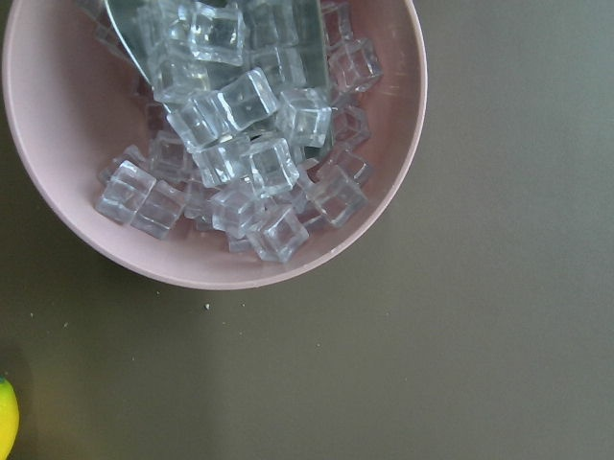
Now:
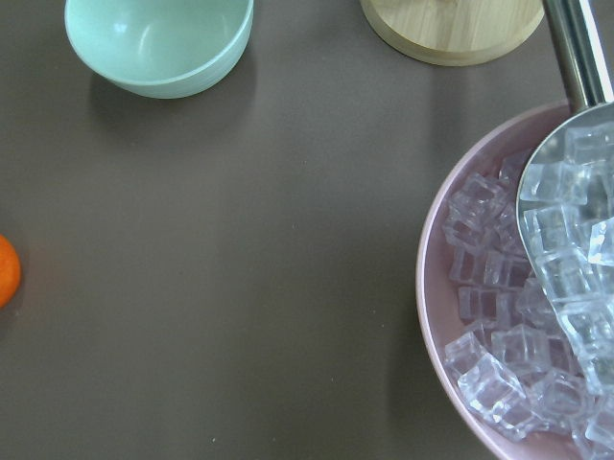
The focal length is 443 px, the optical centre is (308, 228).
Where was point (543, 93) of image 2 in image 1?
out of view
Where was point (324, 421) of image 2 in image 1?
[35, 247]
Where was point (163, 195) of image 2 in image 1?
out of view
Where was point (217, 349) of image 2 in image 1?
out of view
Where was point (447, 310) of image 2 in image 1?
[129, 129]
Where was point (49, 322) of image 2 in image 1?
out of view
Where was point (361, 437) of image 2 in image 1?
[72, 257]
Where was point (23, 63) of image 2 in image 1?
out of view
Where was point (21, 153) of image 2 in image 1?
out of view
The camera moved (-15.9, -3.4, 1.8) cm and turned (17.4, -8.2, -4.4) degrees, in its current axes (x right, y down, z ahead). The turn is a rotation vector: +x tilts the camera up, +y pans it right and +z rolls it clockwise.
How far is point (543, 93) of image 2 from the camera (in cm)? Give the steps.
Match in image 1: out of view, so can't triangulate
Depth ≈ 33.5 cm
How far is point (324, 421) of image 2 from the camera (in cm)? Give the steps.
Match in image 1: (35, 247)
Lens distortion: small
With the camera's turn undone = (35, 247) rotated by (-17.4, 8.2, 4.4) degrees = (99, 362)
Parallax in x = 99 - 324 = -225 px
Pixels from centre = 99 - 308 = -209 px
Depth = (focal length * move right - pixels from centre * move ahead) / parallax = (443 * (-15.9) - (-209) * 1.8) / (-225) = (-7043.7 - (-376.2)) / (-225) = -6667.5 / (-225) = 29.6 cm
